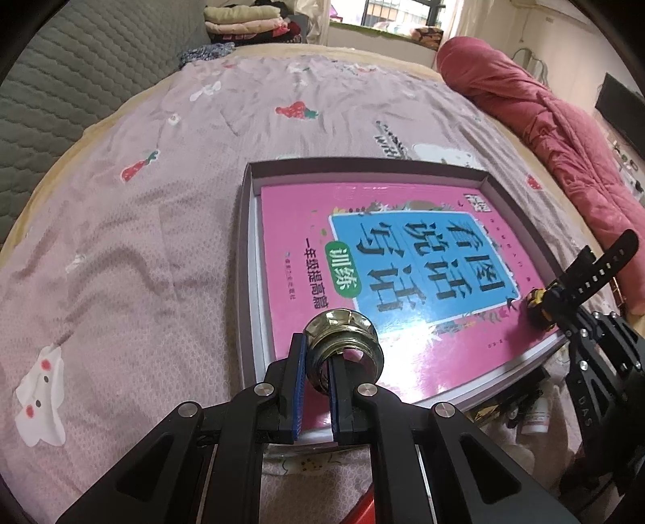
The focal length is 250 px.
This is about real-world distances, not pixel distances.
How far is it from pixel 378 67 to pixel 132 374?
1.034 metres

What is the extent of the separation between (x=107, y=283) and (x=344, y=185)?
24.2 cm

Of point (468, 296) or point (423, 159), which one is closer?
point (468, 296)

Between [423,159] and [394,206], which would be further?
[423,159]

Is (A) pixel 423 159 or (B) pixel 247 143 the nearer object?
(B) pixel 247 143

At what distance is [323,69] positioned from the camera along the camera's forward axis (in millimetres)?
507

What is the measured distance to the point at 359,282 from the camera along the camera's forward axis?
179mm

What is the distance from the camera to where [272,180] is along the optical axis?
0.226m

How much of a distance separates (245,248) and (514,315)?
231 mm

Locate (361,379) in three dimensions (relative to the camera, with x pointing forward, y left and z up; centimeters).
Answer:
(9.1, -1.7, -4.1)

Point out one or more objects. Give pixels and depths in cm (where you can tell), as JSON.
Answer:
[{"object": "shallow dark-rimmed box", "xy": [247, 225], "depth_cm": 17.7}, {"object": "watch", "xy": [540, 302]}, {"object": "pink bedsheet", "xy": [120, 241], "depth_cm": 16.5}, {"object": "brass nut fitting", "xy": [343, 338], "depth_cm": 10.7}]

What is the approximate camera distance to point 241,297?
0.138 meters

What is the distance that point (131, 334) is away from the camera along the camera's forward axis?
14.0cm

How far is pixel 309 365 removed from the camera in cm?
10.9

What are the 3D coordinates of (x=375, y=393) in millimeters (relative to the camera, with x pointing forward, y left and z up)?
(77, -19, -40)

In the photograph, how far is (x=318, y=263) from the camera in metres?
0.185

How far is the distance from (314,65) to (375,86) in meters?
0.232

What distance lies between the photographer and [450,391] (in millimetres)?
136
